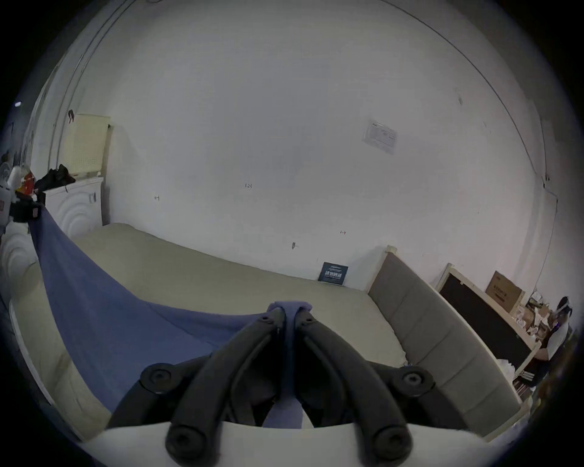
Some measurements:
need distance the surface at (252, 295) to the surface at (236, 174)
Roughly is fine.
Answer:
Around 646mm, point to point.
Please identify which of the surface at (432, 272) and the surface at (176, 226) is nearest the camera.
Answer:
The surface at (176, 226), it seems.
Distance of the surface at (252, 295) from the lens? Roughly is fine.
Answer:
Looks like 770mm.
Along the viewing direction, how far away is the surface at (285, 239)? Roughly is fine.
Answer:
It's roughly 1017mm from the lens.
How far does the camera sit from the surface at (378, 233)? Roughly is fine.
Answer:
1024mm, roughly.
